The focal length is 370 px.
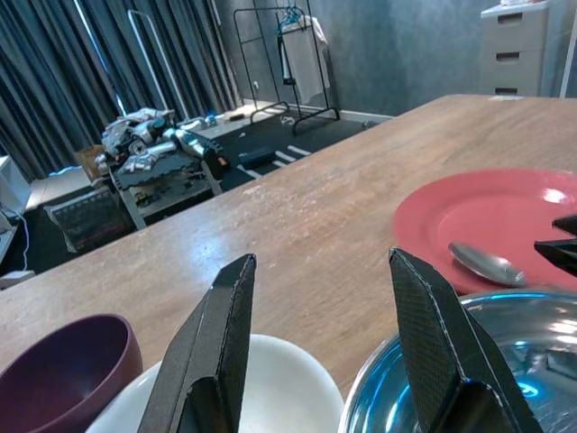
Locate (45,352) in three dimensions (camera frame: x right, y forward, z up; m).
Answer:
(-0.172, 0.257, -0.096)

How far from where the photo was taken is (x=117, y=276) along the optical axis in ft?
1.463

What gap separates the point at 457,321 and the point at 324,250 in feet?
1.054

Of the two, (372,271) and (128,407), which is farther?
(372,271)

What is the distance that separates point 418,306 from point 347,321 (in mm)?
222

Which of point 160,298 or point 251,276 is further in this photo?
point 160,298

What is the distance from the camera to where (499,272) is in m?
0.280

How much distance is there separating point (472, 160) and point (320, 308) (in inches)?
12.93

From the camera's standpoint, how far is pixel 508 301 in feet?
0.693

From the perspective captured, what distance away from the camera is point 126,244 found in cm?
51.6

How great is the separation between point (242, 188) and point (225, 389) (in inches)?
21.35

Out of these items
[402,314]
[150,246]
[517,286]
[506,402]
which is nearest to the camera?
[506,402]

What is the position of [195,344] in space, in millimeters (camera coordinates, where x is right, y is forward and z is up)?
(-19, 71, -25)

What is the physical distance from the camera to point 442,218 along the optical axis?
381 millimetres

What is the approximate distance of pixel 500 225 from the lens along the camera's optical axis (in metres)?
0.352

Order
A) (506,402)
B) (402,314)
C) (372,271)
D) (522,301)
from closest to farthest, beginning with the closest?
(506,402) → (402,314) → (522,301) → (372,271)

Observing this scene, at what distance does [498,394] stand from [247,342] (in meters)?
0.055

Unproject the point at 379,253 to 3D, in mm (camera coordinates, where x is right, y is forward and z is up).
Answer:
(86, 367, -37)

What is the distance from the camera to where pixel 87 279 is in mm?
456

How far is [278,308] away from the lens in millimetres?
330

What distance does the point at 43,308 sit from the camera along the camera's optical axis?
0.421 metres

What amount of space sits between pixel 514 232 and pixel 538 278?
0.069 metres

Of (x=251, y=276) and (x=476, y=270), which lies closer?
(x=251, y=276)
